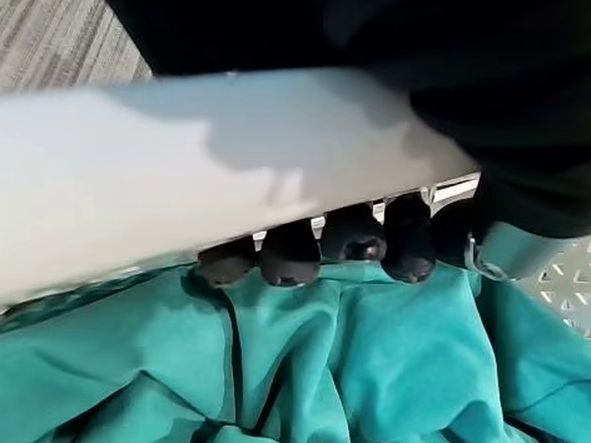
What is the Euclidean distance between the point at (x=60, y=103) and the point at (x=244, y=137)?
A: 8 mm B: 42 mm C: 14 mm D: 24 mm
D: 24 mm
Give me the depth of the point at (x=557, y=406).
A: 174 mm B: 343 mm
A: 174 mm
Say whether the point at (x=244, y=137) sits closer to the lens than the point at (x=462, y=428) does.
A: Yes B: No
A: Yes
